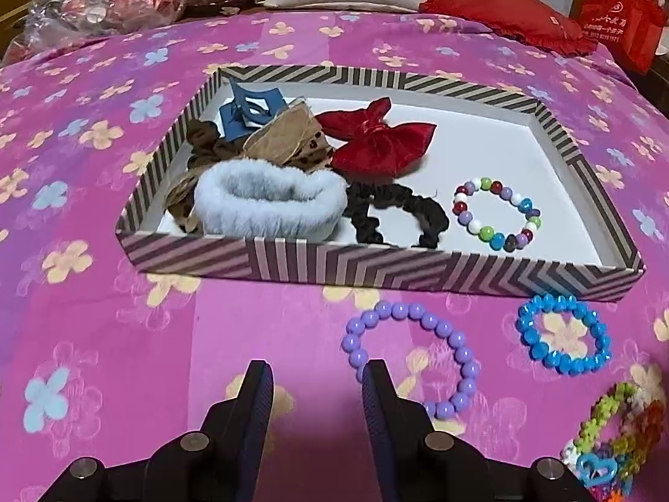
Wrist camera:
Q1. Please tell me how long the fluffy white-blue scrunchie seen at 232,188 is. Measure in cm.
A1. The maximum extent of the fluffy white-blue scrunchie seen at 232,188 is roughly 7.9 cm.

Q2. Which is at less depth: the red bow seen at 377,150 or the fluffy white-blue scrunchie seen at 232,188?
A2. Comparing how far the red bow seen at 377,150 and the fluffy white-blue scrunchie seen at 232,188 are from the camera, the nearer is the fluffy white-blue scrunchie.

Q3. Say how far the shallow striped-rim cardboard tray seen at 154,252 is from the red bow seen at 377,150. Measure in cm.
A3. The estimated distance from the red bow seen at 377,150 to the shallow striped-rim cardboard tray seen at 154,252 is 16.6 cm.

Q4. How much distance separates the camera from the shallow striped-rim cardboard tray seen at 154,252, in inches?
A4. From the viewpoint of this photo, the shallow striped-rim cardboard tray seen at 154,252 is 7.6 in away.

